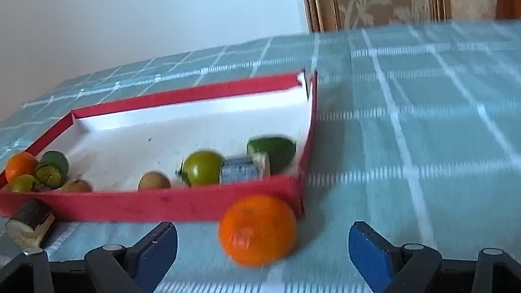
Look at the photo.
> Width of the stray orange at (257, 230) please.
44 mm
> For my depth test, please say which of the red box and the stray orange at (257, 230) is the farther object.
The red box
